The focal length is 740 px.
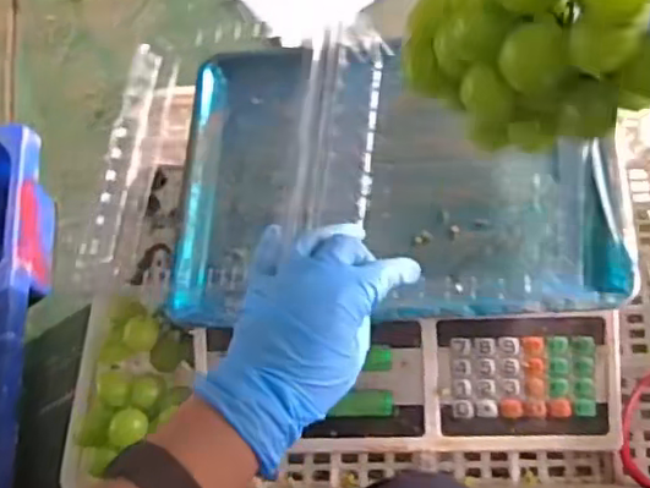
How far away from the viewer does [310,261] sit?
1.490 ft

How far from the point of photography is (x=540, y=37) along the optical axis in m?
0.321

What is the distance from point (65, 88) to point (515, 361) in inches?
37.19

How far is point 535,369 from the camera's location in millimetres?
543

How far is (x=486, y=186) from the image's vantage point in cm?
55.8

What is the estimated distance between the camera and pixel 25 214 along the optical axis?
1013 mm

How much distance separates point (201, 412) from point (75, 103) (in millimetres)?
916

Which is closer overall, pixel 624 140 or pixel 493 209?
pixel 493 209

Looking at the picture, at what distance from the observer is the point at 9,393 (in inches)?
35.36

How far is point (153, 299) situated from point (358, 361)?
0.772 feet

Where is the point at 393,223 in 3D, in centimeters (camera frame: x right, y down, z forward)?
(5.2, -1.6, 55.9)

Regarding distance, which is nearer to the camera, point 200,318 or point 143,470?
point 143,470

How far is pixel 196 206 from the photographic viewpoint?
586 mm

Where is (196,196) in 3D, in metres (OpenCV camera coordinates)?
(-0.098, -0.037, 0.591)

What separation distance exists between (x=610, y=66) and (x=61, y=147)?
1.034m

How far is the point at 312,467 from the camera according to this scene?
0.609 meters

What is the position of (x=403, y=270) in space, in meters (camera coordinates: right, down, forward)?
(0.051, 0.017, 0.476)

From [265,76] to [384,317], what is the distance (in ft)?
0.818

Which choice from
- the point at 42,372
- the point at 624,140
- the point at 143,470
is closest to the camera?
the point at 143,470

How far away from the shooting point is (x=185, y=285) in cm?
56.4

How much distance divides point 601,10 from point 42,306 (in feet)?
3.121

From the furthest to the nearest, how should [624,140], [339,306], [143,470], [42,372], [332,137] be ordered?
[42,372] → [624,140] → [332,137] → [339,306] → [143,470]

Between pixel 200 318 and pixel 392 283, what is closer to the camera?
pixel 392 283
